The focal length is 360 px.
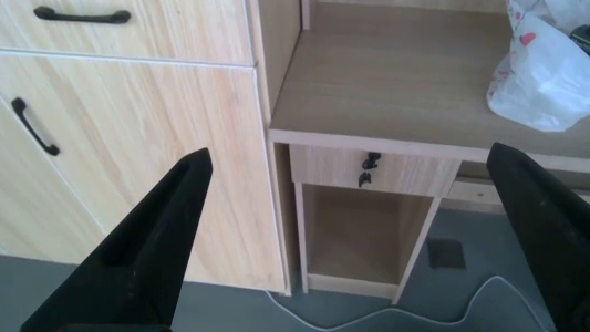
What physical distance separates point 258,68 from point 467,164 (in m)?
0.396

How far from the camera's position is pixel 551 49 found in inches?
19.91

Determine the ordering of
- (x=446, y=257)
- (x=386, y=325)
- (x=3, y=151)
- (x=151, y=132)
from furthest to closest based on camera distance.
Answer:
(x=446, y=257) → (x=386, y=325) → (x=3, y=151) → (x=151, y=132)

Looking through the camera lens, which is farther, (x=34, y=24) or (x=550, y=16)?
(x=550, y=16)

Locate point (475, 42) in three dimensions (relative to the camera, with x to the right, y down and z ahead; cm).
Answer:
(37.5, -25.6, 74.0)

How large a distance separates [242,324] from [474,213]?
84.7cm

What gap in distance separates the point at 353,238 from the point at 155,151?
0.644 meters

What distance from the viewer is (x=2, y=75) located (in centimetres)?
59.1

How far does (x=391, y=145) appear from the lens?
57.2cm

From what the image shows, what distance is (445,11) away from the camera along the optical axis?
826 mm

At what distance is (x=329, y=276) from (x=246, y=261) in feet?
0.815

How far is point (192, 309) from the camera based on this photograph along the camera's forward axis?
1075 mm

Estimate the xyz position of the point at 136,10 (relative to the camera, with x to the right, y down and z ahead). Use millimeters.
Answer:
(-201, -198, 476)

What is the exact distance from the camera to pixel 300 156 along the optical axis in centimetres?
63.9

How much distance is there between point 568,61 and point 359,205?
2.410 ft

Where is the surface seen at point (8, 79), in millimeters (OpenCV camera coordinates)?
(-448, -136, 593)

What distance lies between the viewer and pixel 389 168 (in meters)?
0.627

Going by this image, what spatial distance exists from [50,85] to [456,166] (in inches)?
26.27

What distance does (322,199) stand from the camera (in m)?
1.167

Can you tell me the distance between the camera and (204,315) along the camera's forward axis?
106.2 cm

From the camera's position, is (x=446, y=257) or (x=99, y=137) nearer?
(x=99, y=137)

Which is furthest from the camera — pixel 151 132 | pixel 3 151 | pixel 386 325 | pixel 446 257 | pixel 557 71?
pixel 446 257

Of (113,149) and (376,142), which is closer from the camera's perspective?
(376,142)
